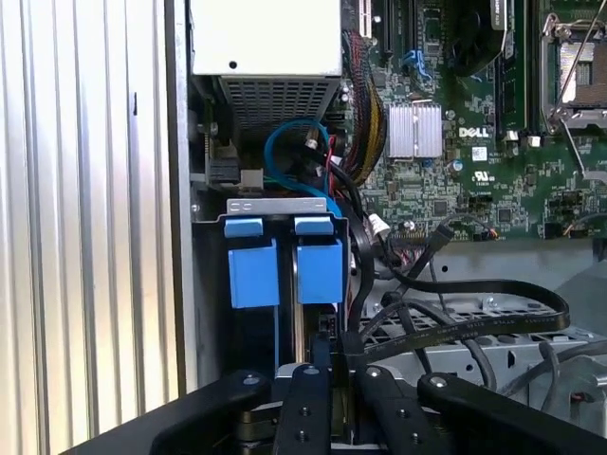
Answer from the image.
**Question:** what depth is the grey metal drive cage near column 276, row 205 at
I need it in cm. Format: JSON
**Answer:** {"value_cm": 16.6}

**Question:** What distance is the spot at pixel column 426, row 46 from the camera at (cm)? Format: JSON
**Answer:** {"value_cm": 30.6}

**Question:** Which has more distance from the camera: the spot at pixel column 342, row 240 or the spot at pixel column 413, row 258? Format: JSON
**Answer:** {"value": "spot at pixel column 413, row 258"}

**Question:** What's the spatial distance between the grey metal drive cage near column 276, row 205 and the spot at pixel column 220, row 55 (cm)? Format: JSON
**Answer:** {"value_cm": 6.5}

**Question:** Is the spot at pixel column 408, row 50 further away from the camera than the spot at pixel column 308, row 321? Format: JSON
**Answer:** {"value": true}

